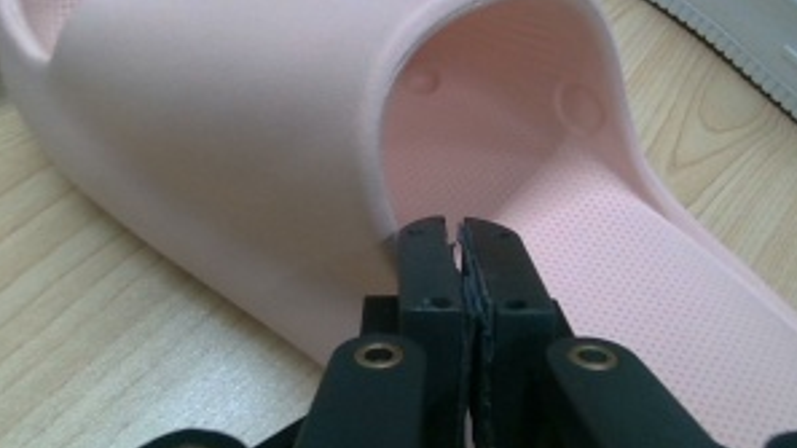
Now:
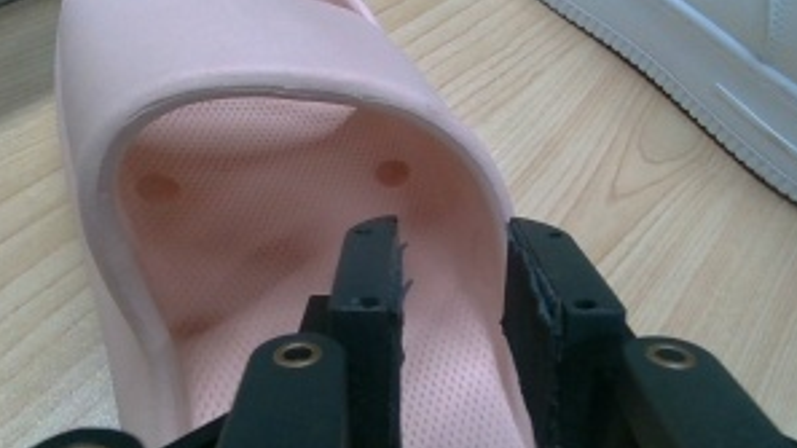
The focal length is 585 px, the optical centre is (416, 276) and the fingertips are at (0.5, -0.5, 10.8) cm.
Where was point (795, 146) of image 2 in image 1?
out of view
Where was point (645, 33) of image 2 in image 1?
out of view
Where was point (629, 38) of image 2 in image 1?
[688, 1]
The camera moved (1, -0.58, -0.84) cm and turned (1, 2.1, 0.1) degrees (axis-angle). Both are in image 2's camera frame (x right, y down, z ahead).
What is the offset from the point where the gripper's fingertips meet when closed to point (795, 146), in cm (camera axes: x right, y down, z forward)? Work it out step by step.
In image 1: out of view, so can't triangulate
Depth ~ 21.9 cm
Right of the camera ~ 14.4 cm
Down from the camera ~ -4.9 cm
From the fingertips = (right, down, depth) - fingertips = (14.4, -4.9, 21.9) - (0.5, -0.5, 10.8) = (13.9, -4.4, 11.1) cm
Is that point where the fingertips would close? no
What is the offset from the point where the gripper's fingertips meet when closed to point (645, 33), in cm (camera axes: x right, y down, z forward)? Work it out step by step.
In image 1: out of view, so can't triangulate
Depth ~ 24.3 cm
Right of the camera = (x - centre x) * depth / focal length = (645 - 416) * 24.3 / 585 = 9.5 cm
Down from the camera = (y - centre y) * depth / focal length = (33 - 276) * 24.3 / 585 = -10.1 cm
From the fingertips = (right, down, depth) - fingertips = (9.5, -10.1, 24.3) - (0.5, -0.5, 10.8) = (9.0, -9.6, 13.5) cm
Is that point where the fingertips would close? no
